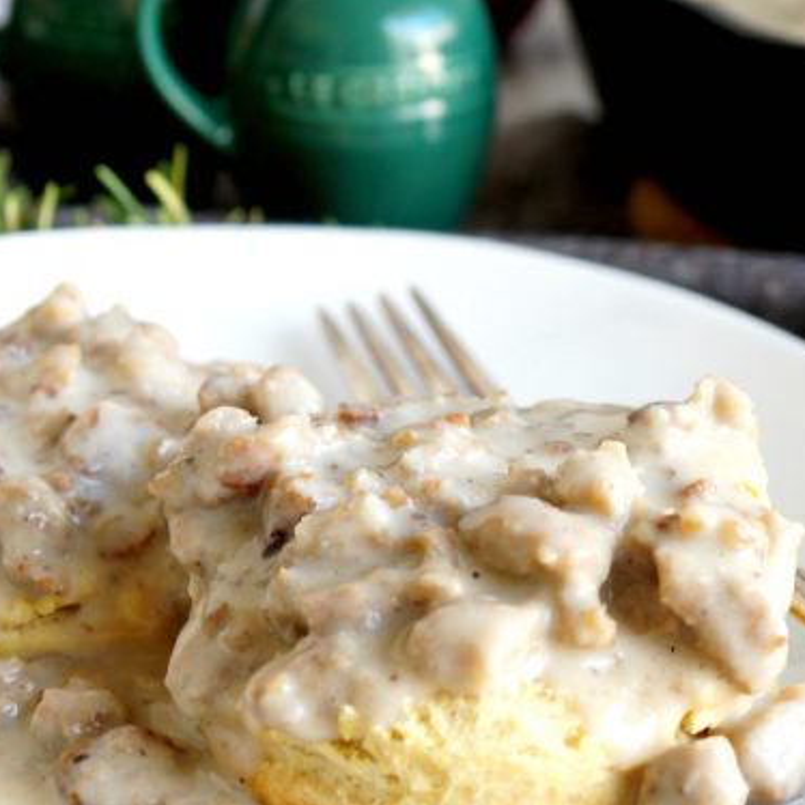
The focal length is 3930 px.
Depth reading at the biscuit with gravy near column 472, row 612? 51.0 centimeters
